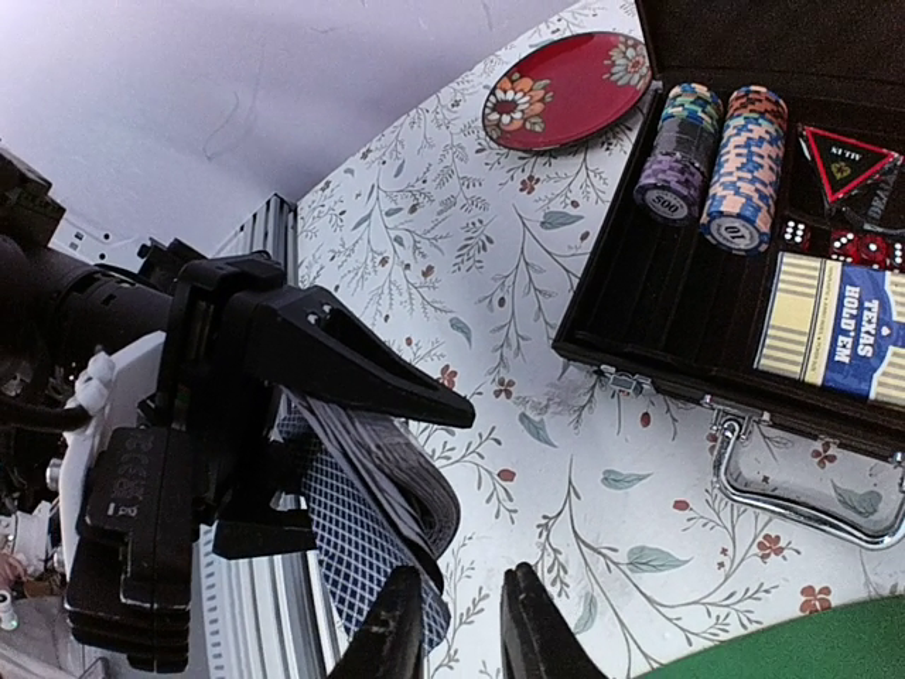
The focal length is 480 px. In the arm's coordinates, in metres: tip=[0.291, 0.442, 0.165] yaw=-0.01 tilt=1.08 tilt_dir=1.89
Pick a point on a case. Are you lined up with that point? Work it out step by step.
Case: at (668, 310)
Where the gripper would land, going straight down: (625, 581)
Gap right in the image ≈ 0.049 m
Gap up in the image ≈ 0.127 m
Image right, in the arm's axes = (cos(yaw), sin(yaw)) = (cos(-0.01), sin(-0.01)) = (1.000, -0.010)
Image up, in the arm's axes = (-sin(yaw), cos(yaw)) = (0.010, 1.000)
Move = gap right · image right + gap up · image up = 0.049 · (1.000, -0.010) + 0.127 · (0.010, 1.000) = (0.050, 0.127) m
New position = tip + move = (0.291, 0.442) + (0.050, 0.127) = (0.341, 0.569) m
Distance to move = √(0.050² + 0.127²) = 0.136 m
Lined up (within 0.02 m)? 0.136 ≥ 0.02, so no
